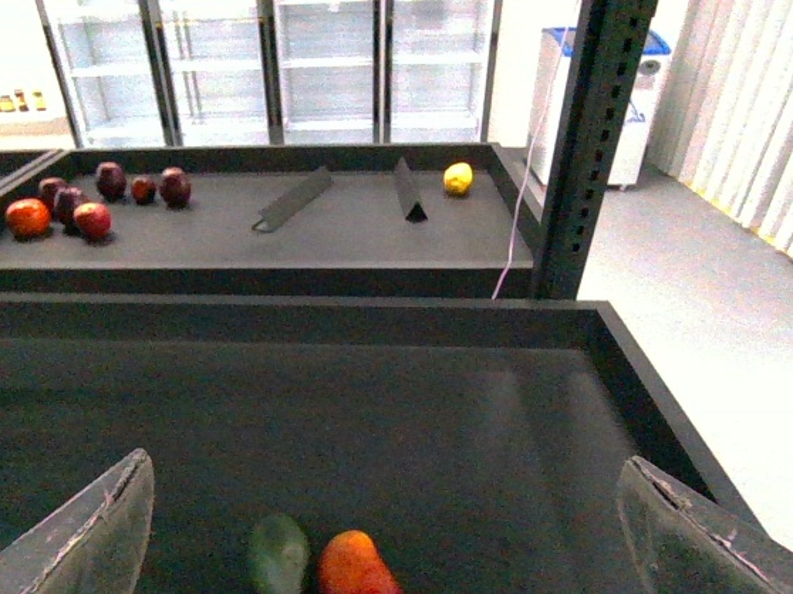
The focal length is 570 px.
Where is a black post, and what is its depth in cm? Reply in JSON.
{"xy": [611, 36], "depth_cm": 61.6}
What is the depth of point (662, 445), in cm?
59.7
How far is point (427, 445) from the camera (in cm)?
66.2
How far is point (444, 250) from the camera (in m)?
1.095
